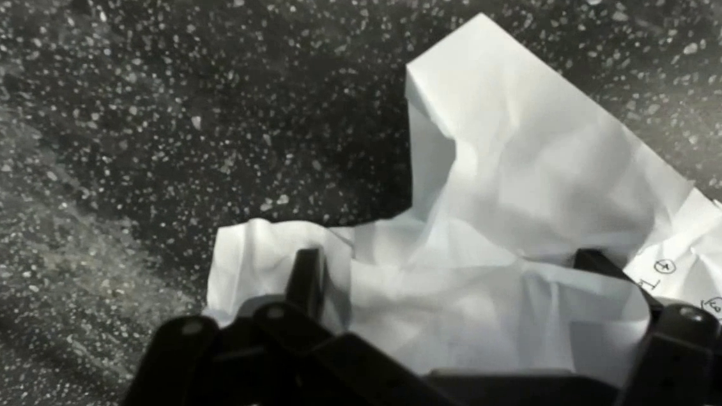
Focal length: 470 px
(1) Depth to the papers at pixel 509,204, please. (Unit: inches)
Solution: 5.9 in
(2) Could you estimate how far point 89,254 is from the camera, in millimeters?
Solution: 189 mm
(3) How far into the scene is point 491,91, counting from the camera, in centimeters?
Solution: 14.3 cm
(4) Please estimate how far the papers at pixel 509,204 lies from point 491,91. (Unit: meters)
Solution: 0.036 m
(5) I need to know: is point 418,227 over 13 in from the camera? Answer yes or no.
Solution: no
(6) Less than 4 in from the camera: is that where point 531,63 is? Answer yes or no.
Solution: no
